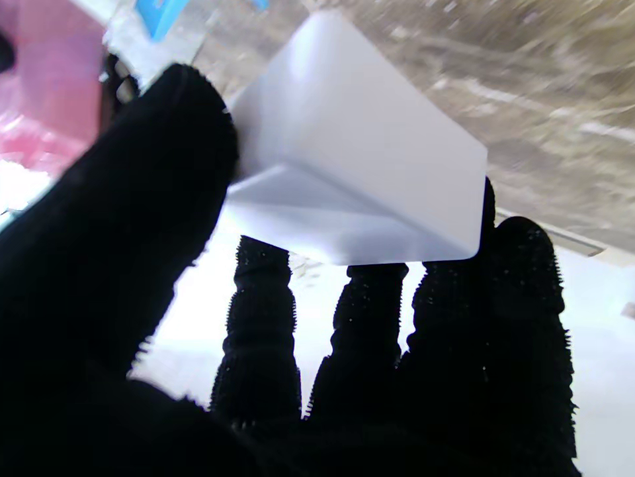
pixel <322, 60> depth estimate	73 millimeters
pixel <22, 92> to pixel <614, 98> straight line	340 millimeters
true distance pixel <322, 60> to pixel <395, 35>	227 millimeters
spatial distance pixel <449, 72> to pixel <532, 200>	221 millimeters
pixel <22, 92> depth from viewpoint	195 millimeters
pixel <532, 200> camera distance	413 millimeters
